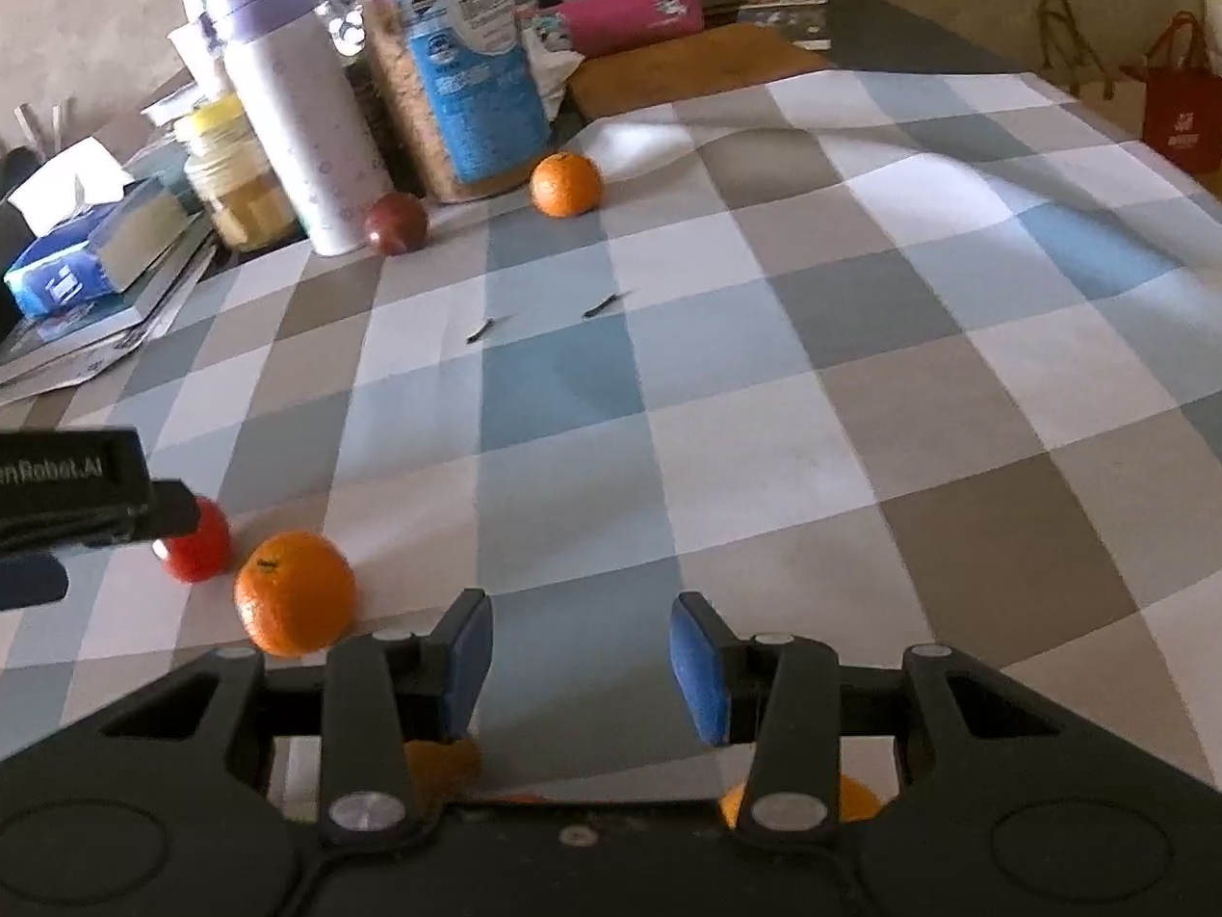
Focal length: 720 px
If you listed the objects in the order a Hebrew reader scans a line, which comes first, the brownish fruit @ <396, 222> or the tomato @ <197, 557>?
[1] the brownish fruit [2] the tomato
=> 1
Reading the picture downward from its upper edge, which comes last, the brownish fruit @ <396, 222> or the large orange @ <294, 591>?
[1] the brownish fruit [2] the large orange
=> 2
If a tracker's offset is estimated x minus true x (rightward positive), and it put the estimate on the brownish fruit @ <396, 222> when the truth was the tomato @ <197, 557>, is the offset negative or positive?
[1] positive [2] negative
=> 1
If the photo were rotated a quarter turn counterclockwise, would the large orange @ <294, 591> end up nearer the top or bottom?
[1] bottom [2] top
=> 1
